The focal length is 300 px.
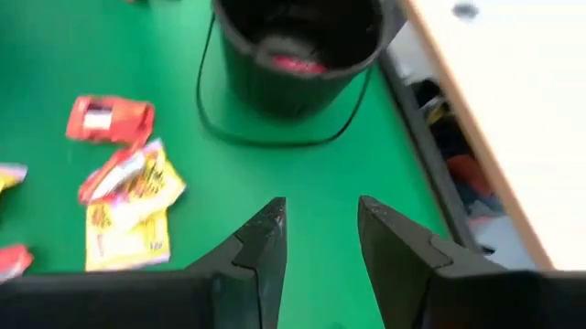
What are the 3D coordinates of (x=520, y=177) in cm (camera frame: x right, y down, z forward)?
(32.3, 2.1, 41.7)

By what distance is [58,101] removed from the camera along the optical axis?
335 millimetres

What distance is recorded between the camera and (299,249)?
339 mm

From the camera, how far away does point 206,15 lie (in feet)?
1.368

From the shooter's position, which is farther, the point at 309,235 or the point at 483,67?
the point at 483,67

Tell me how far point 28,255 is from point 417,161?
450 mm

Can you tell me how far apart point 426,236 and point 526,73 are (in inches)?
22.84

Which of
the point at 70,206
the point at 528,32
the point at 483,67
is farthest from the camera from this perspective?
the point at 528,32

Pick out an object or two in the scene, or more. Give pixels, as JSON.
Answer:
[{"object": "red candy", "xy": [293, 63]}]

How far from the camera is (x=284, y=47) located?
411mm

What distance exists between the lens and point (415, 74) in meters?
1.465

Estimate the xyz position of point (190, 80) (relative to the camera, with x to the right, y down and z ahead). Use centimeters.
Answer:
(-12.9, -10.5, 37.9)

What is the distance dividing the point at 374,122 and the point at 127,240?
335mm

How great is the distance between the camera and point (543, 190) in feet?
1.373

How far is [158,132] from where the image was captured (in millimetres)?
349

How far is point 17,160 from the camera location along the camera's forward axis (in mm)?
307

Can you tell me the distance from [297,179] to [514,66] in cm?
42.8

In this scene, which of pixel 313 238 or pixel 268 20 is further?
pixel 268 20
